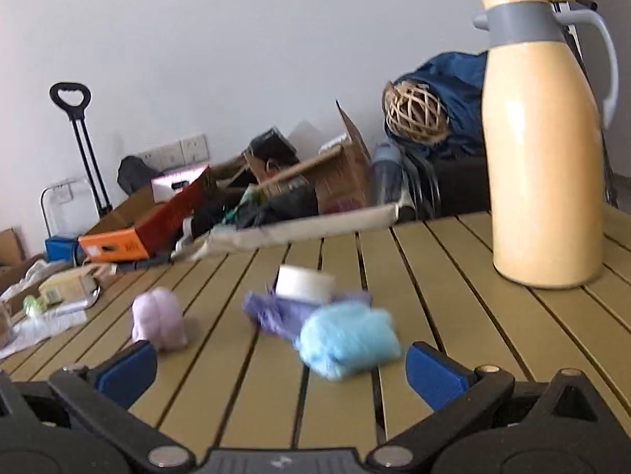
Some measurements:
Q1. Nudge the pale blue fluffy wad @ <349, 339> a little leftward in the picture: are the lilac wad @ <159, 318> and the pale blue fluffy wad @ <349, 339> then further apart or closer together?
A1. Closer together.

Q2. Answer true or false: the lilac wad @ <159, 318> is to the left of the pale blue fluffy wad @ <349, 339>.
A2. True.

